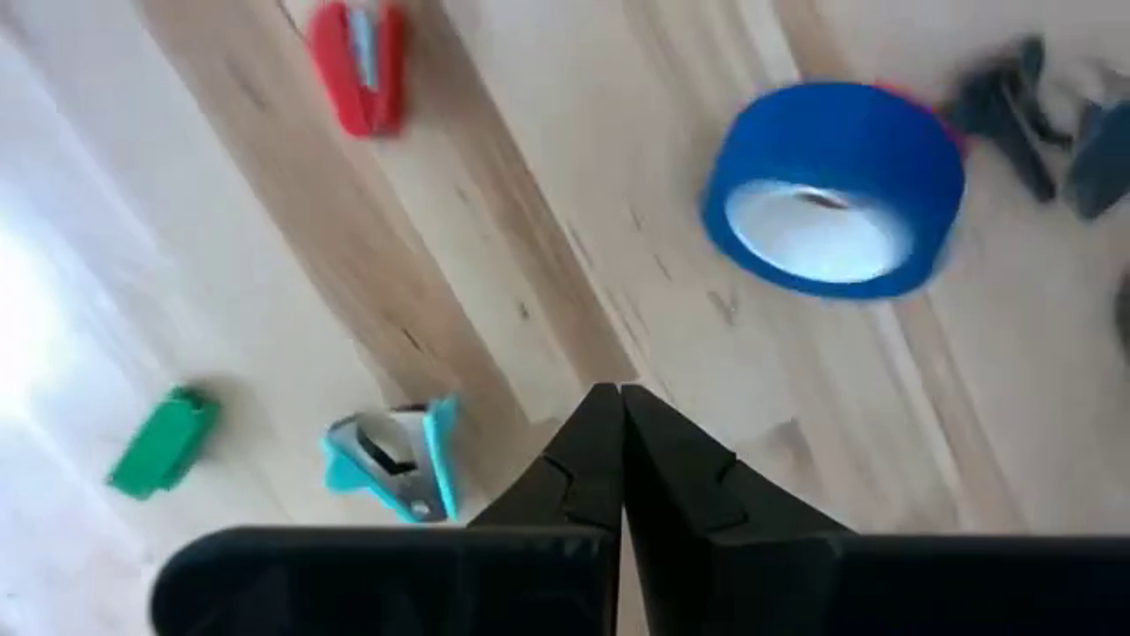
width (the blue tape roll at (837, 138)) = 0.065 meters
